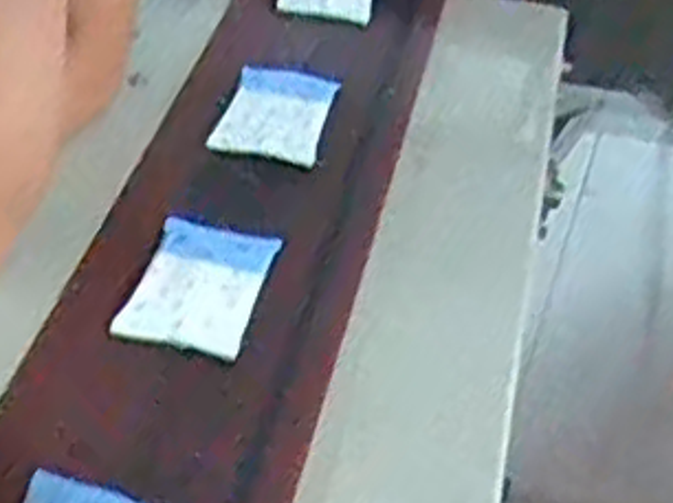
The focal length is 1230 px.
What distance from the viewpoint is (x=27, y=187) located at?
2.761 ft

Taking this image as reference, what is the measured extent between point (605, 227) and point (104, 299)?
2.648 ft

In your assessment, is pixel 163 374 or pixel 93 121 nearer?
pixel 163 374

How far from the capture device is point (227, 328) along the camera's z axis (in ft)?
2.711

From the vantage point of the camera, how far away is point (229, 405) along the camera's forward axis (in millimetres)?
808

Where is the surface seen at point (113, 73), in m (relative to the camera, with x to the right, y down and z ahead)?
(-0.186, -0.149, 1.028)

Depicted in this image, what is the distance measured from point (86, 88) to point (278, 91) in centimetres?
16.4

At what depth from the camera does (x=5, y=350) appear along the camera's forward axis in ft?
2.716

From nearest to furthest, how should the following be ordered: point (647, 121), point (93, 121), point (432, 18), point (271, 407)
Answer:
point (271, 407) → point (93, 121) → point (432, 18) → point (647, 121)

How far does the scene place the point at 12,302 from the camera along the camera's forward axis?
2.742 feet

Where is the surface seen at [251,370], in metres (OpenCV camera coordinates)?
(-0.056, 0.079, 0.812)

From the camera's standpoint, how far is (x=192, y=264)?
2.883 feet

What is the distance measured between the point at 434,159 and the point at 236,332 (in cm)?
55.9

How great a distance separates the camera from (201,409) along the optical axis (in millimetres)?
809

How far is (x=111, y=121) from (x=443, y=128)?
0.454m

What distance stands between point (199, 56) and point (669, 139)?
0.493 metres

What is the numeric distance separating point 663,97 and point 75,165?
67.0cm

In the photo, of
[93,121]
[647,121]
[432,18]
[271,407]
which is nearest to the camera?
[271,407]

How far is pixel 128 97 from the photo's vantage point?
1057 millimetres

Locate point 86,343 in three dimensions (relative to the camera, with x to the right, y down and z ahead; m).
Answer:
(-0.168, 0.062, 0.818)

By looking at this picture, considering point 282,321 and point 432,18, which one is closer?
point 282,321

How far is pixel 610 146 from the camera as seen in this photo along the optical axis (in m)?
1.371

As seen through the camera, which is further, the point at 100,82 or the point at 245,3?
the point at 245,3
